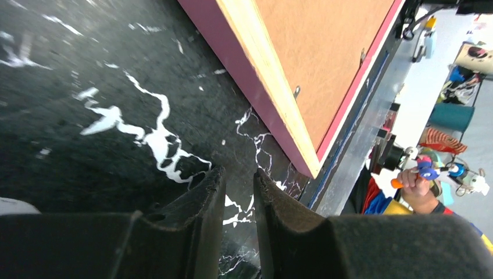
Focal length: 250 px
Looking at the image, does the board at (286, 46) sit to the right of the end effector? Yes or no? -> Yes.
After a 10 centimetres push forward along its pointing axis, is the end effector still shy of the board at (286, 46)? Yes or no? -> No.
